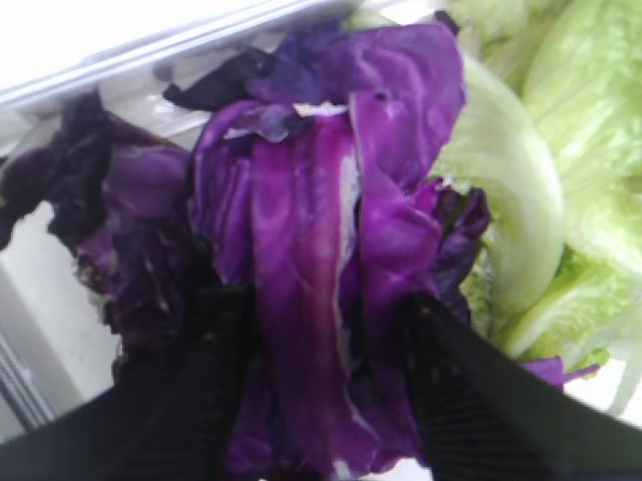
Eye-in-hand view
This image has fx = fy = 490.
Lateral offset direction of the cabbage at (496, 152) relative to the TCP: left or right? right
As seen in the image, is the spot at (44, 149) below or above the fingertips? above
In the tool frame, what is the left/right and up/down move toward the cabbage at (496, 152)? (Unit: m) 0.04 right / 0.04 up
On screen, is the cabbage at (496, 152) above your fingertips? yes
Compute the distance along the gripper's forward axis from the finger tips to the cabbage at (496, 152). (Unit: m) 0.01
